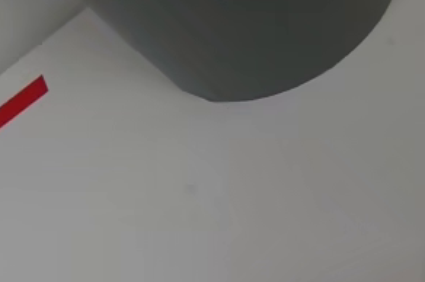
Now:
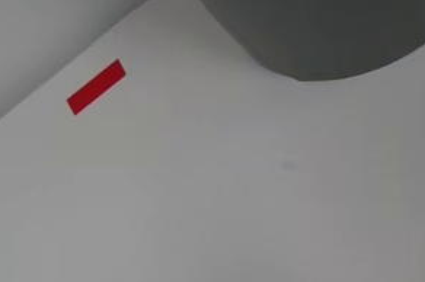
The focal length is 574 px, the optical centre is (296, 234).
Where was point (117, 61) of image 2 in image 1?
[40, 77]
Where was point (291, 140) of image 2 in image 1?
[195, 162]
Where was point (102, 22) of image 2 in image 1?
[30, 38]
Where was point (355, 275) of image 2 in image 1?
out of view
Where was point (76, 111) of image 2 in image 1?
out of view
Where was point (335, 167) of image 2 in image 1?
[234, 192]
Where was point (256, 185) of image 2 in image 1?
[157, 208]
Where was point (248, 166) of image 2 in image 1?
[151, 188]
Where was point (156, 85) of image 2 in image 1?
[74, 102]
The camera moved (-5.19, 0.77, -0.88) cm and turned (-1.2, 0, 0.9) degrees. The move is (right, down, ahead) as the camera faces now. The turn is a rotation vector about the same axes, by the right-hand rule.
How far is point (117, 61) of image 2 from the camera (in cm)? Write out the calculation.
Same point in image 1: (40, 77)
Lens distortion: small
Corrected for the turn = (40, 77) rotated by (1.2, 0, -0.9) degrees = (36, 68)
Parallax in x = 36 - 117 = -81 px
Pixels from centre = 36 - 296 = -260 px
Depth = (focal length * move right - pixels from centre * move ahead) / parallax = (574 * (-5.19) - (-260) * (-0.88)) / (-81) = (-2979.06 - 228.8) / (-81) = -3207.86 / (-81) = 39.6 cm
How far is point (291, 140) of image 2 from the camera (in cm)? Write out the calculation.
Same point in image 1: (195, 162)
Lens distortion: small
Corrected for the turn = (195, 162) rotated by (1.2, 0, -0.9) degrees = (193, 151)
Parallax in x = 193 - 291 = -98 px
Pixels from centre = 193 - 296 = -103 px
Depth = (focal length * move right - pixels from centre * move ahead) / parallax = (574 * (-5.19) - (-103) * (-0.88)) / (-98) = (-2979.06 - 90.64) / (-98) = -3069.7 / (-98) = 31.3 cm
